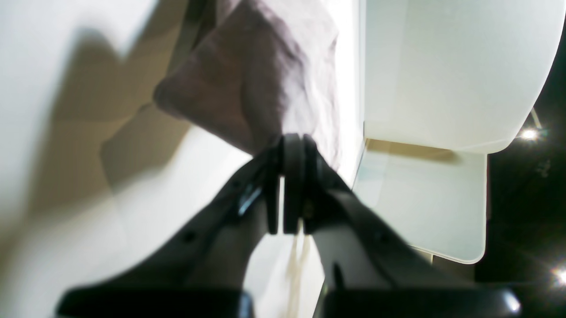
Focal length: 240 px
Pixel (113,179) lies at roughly 15.0 centimetres from the camera.
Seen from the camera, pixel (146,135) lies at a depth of 16.4 centimetres.
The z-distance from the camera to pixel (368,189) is 100.3 centimetres.
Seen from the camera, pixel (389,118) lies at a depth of 85.2 centimetres.
